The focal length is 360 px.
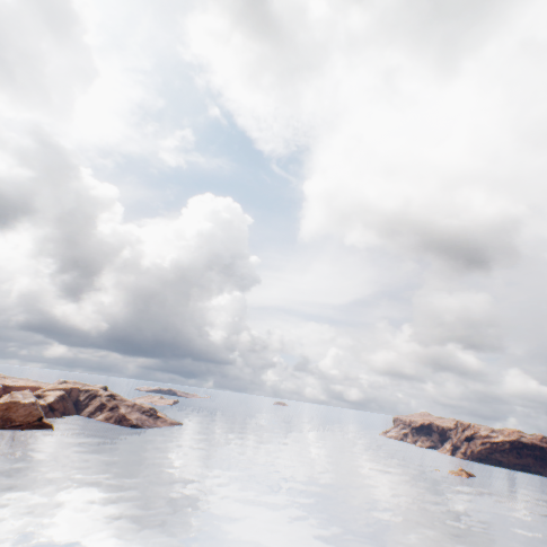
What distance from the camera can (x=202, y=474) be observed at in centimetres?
8006

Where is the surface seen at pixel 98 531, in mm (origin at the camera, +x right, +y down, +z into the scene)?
(-22487, 33725, 47452)

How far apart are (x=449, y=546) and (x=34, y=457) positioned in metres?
80.3

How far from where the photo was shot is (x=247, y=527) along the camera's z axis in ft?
180

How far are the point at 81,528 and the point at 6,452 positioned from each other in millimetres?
42596

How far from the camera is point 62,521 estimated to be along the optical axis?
1931 inches

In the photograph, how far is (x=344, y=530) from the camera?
58279 mm

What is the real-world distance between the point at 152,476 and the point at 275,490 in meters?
25.2

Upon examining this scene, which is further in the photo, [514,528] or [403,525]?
[514,528]

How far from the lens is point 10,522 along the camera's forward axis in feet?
154

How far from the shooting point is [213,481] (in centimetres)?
7609

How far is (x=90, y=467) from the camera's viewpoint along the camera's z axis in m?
74.5

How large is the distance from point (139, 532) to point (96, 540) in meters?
5.51

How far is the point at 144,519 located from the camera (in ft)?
174

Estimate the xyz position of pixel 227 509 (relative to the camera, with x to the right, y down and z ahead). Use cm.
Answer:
(-760, 4004, 6103)

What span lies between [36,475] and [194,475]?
1152 inches

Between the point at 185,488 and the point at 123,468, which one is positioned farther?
the point at 123,468

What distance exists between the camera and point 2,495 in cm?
5504

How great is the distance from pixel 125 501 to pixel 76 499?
24.1 feet

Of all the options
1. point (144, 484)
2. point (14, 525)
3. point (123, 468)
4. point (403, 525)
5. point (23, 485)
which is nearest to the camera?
point (14, 525)

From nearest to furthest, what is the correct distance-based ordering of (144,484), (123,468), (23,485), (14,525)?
(14,525) → (23,485) → (144,484) → (123,468)

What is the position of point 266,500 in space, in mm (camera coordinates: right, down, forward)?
(-1085, 43257, 68316)

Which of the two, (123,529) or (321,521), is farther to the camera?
(321,521)
